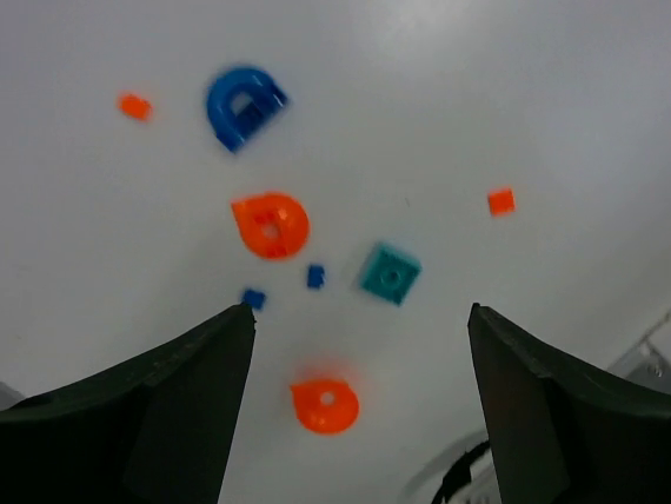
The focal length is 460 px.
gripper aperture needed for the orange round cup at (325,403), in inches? About 1.9 inches
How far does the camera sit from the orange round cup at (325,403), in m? About 0.348 meters
